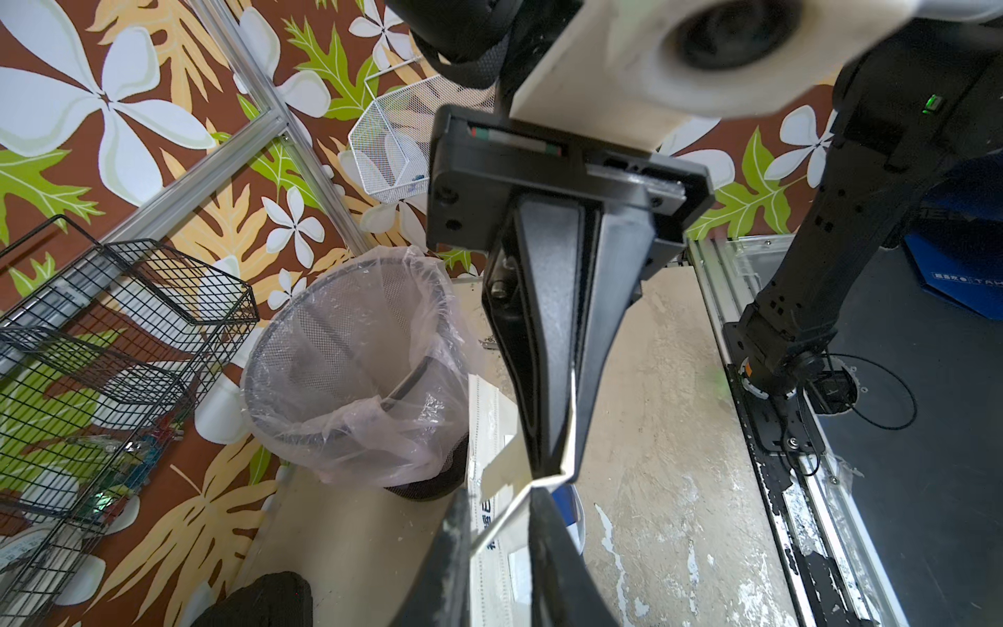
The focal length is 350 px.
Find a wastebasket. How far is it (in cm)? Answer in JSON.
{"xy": [353, 384], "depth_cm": 52.9}
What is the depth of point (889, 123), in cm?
25.8
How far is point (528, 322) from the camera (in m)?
0.108
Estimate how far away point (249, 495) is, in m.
0.573
